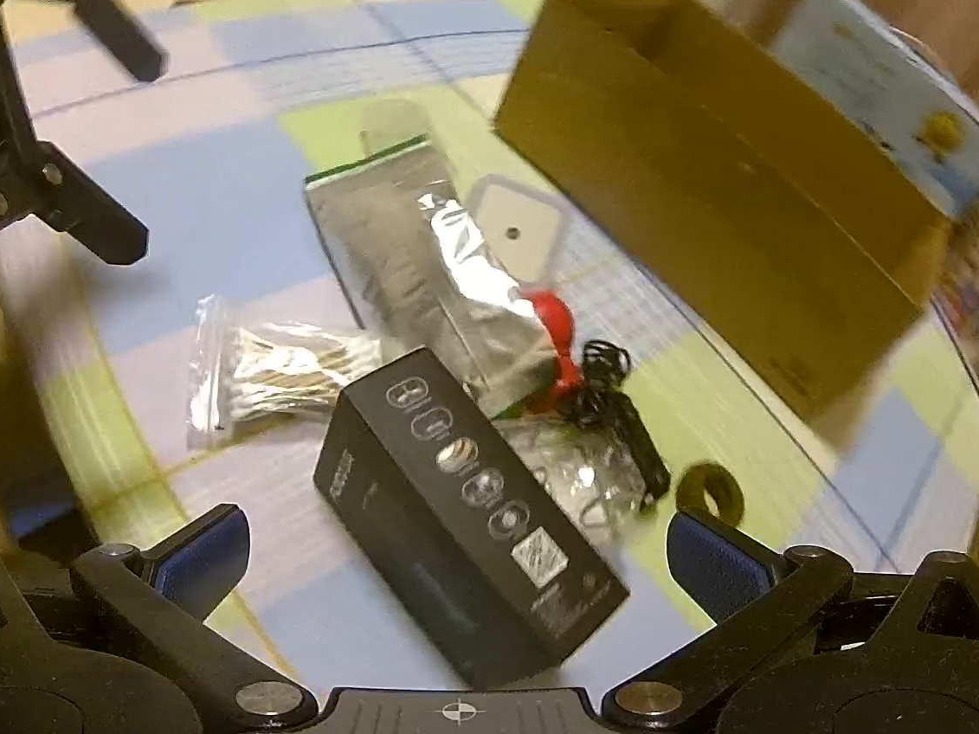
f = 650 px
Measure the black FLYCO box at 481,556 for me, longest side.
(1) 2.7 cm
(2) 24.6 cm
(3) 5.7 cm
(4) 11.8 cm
4
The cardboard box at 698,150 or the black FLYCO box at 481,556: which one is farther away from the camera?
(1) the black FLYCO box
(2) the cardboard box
2
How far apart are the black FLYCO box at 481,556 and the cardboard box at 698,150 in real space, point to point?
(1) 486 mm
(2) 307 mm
2
